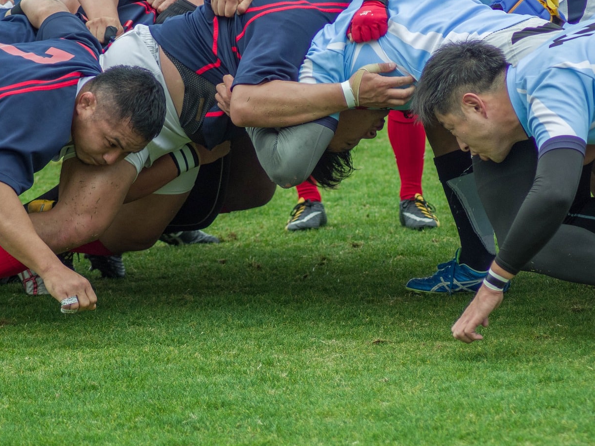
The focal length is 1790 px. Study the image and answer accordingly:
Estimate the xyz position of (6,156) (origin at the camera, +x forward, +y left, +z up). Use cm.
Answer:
(634, 103, 23)

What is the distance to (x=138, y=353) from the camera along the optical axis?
630 cm

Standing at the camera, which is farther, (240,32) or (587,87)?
(240,32)

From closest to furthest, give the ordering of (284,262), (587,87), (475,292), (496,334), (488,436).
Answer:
(488,436)
(587,87)
(496,334)
(475,292)
(284,262)

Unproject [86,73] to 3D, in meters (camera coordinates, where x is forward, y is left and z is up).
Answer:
(6.99, 0.82, 0.58)

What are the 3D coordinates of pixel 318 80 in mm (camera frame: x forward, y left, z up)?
(6974, -80, 555)

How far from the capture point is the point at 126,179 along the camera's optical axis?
727 centimetres

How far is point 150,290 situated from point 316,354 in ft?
7.93

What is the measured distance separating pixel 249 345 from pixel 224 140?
1547mm

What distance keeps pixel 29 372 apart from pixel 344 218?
17.7 feet

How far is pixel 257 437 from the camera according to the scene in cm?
472

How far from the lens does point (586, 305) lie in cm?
717

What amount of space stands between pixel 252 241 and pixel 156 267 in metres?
1.09

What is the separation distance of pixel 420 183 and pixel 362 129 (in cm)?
324

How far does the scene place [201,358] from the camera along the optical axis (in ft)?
20.0

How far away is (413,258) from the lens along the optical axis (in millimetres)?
9256

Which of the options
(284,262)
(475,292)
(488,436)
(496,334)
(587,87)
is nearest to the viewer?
(488,436)

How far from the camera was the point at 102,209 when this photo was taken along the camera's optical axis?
7.17 metres

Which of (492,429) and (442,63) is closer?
(492,429)

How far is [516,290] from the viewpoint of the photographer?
7.87 meters

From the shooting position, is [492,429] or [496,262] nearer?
[492,429]

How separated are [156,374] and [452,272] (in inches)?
94.2

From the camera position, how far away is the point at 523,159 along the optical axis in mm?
6144
